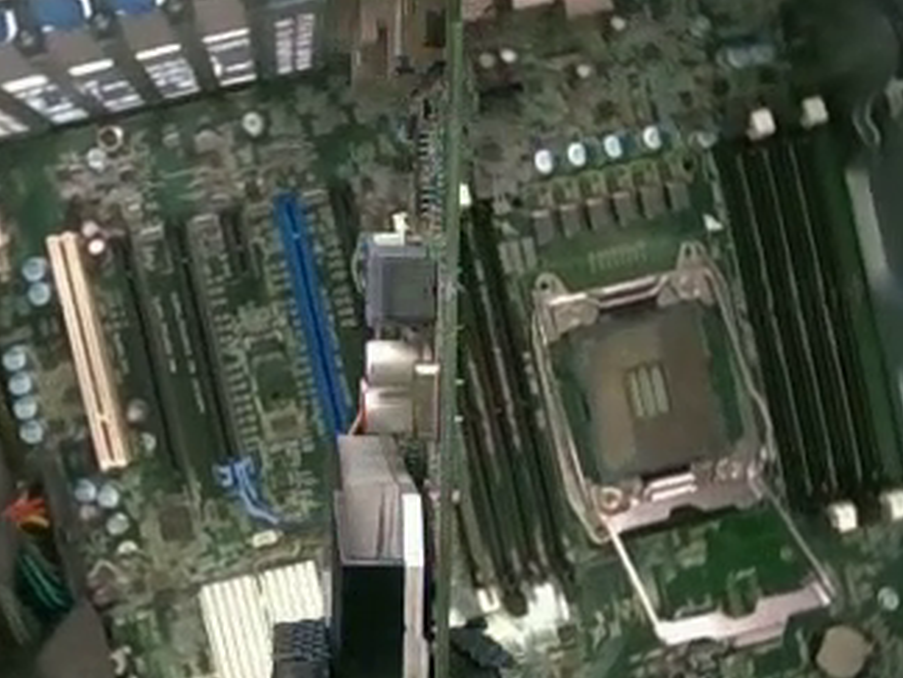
**Would the motherboard at pixel (689, 562) get closer to the centre if the camera's view shifted right?**
yes

**For the square processor socket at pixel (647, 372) to come early in a sideways sweep across the picture, which side should the sweep start on, left or right?**
right

